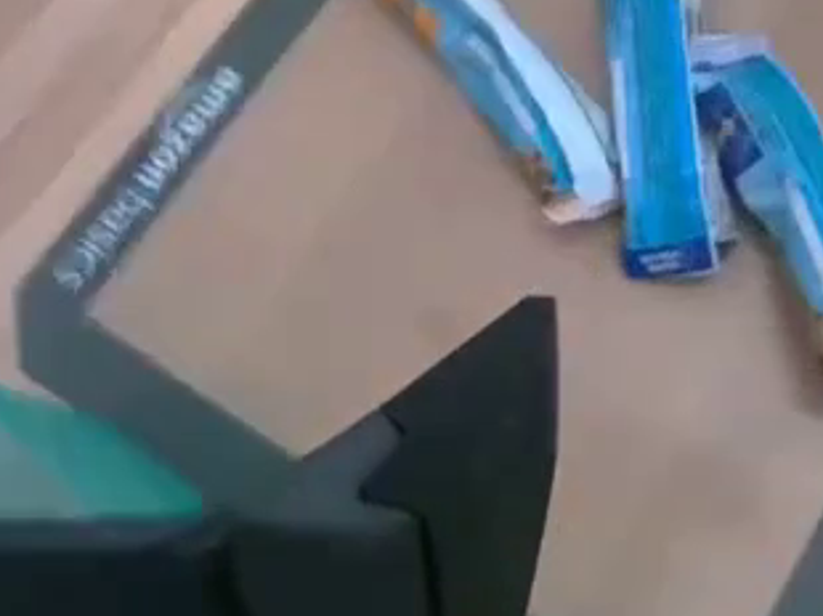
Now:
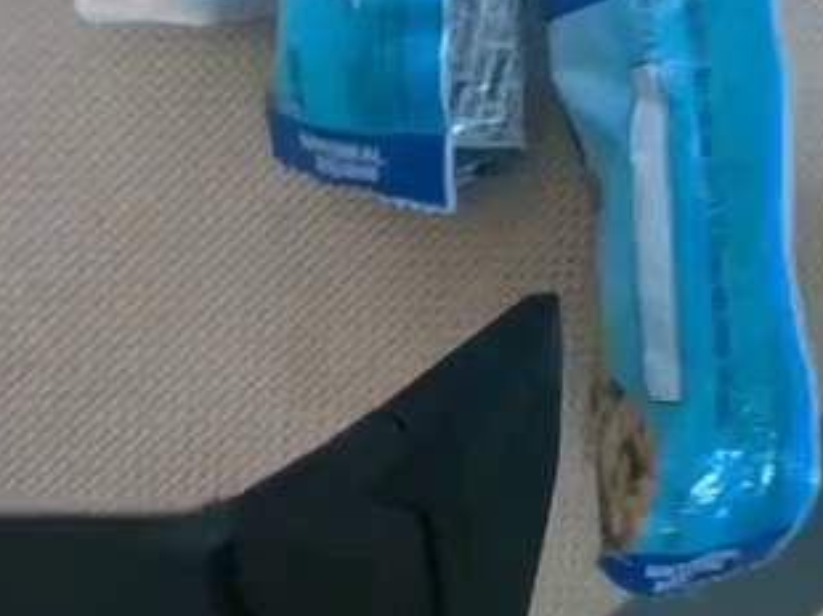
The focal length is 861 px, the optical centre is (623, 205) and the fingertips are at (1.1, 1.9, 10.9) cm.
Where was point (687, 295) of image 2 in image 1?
out of view
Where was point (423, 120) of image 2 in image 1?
[697, 229]
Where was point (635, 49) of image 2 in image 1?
[780, 172]
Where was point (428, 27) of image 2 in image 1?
[693, 188]
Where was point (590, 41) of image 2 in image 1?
[758, 178]
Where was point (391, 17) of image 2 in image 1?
[676, 187]
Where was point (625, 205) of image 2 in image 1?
[796, 234]
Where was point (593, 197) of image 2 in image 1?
[772, 249]
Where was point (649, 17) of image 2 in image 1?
[782, 157]
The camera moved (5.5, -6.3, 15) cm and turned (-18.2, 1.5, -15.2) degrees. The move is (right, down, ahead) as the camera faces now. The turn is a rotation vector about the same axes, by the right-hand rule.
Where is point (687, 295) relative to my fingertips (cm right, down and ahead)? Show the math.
Same point in image 1: out of view, so can't triangulate
Depth by eye: about 11.3 cm
Right of the camera = (x - centre x) * depth / focal length = (687 - 623) * 11.3 / 861 = 0.8 cm
Down from the camera = (y - centre y) * depth / focal length = (295 - 205) * 11.3 / 861 = 1.2 cm
From the fingertips = (right, down, depth) - fingertips = (0.8, 1.2, 11.3) - (1.1, 1.9, 10.9) = (-0.3, -0.7, 0.4) cm
Would the fingertips close on that exact spot? maybe
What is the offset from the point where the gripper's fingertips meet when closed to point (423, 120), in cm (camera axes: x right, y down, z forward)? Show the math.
Same point in image 1: (697, 229)
Lens distortion: small
Without the rotation = (697, 229) rotated by (18.2, -1.5, 15.2) degrees = (705, -31)
Parallax in x = 705 - 423 = 282 px
Pixels from centre = 705 - 623 = 82 px
Depth = (focal length * move right - pixels from centre * move ahead) / parallax = (861 * 5.5 - 82 * 15) / 282 = (4735.5 - 1230) / 282 = 3505.5 / 282 = 12.4 cm
Right of the camera = (x - centre x) * depth / focal length = (423 - 623) * 12.4 / 861 = -2.9 cm
Down from the camera = (y - centre y) * depth / focal length = (120 - 205) * 12.4 / 861 = -1.2 cm
From the fingertips = (right, down, depth) - fingertips = (-2.9, -1.2, 12.4) - (1.1, 1.9, 10.9) = (-4.0, -3.1, 1.5) cm
Would the fingertips close on that exact spot? no
